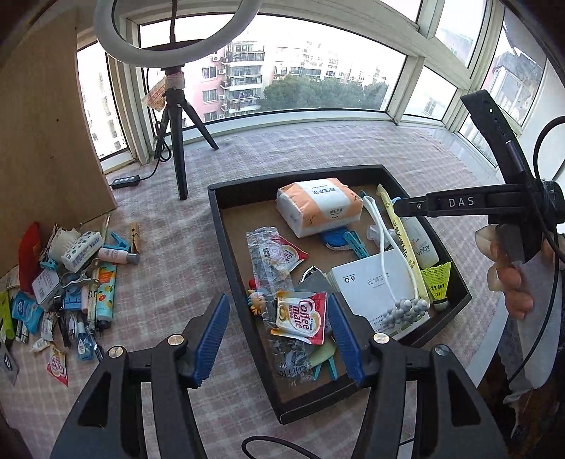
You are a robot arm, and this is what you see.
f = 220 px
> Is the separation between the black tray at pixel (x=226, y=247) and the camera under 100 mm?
no
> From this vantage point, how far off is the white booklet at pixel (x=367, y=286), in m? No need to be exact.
0.25
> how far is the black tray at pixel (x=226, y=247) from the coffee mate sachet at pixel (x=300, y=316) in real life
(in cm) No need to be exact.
12
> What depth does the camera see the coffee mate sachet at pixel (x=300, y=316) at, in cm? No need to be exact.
23
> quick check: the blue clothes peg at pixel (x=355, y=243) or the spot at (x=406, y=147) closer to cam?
blue clothes peg at pixel (x=355, y=243)
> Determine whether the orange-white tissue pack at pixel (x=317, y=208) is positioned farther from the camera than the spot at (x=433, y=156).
no
